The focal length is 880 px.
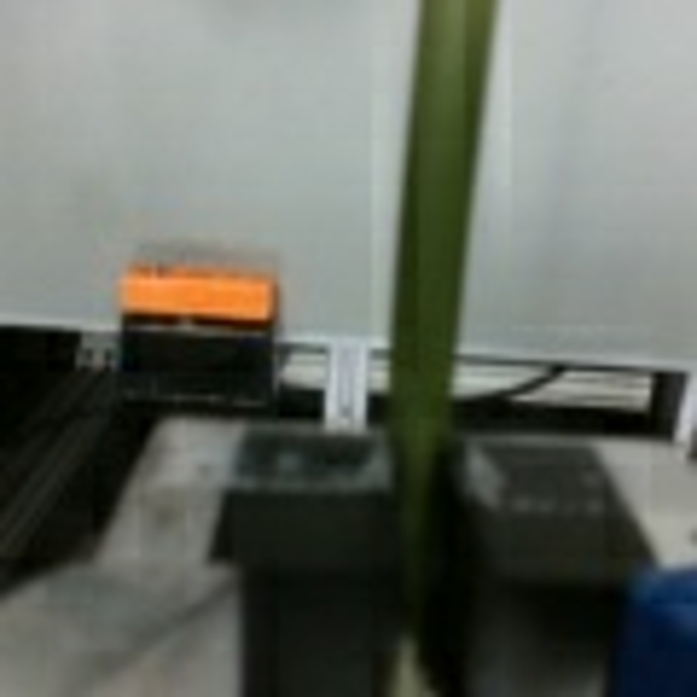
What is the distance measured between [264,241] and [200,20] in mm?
81

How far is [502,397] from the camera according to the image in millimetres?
1248

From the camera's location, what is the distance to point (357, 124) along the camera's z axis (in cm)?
33.0

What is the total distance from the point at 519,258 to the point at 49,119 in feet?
0.609

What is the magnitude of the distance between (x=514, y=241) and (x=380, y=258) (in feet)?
0.173

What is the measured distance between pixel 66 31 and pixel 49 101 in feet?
0.084

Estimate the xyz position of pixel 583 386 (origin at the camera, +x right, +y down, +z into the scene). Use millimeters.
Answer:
(288, 14, 1226)

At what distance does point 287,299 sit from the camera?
0.355 m

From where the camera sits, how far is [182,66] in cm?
32.4

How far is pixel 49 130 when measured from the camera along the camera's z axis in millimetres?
333

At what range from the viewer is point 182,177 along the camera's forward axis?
1.110 feet

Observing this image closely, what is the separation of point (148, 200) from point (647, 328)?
0.204 m

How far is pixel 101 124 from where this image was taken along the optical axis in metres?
0.332

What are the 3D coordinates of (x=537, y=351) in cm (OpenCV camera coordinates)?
(6.6, -1.0, 36.2)

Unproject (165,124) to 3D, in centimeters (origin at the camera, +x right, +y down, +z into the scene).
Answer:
(-7.9, -9.4, 33.2)

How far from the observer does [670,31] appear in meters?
0.318

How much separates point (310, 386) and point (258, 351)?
63.2 cm

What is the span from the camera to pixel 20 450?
2.983 ft
